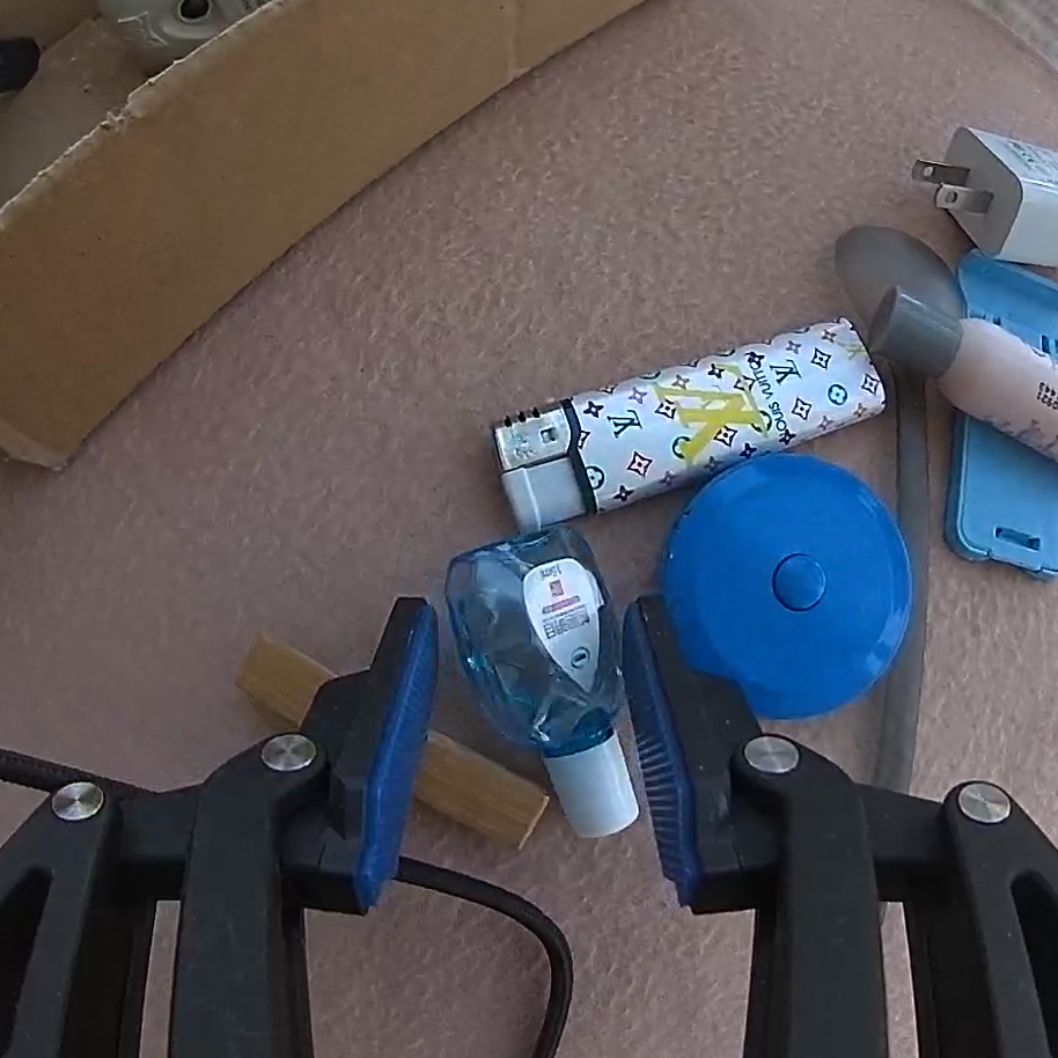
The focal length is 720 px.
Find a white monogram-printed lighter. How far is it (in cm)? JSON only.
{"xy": [711, 418], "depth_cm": 13.4}
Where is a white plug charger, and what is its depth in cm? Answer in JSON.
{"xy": [1035, 198], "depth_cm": 13.1}
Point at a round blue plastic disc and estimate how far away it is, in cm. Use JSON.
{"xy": [792, 597], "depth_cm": 11.9}
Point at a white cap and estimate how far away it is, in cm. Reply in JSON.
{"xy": [594, 790], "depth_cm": 11.1}
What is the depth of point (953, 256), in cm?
15.9
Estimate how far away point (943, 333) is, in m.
0.128
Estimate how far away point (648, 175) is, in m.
0.165
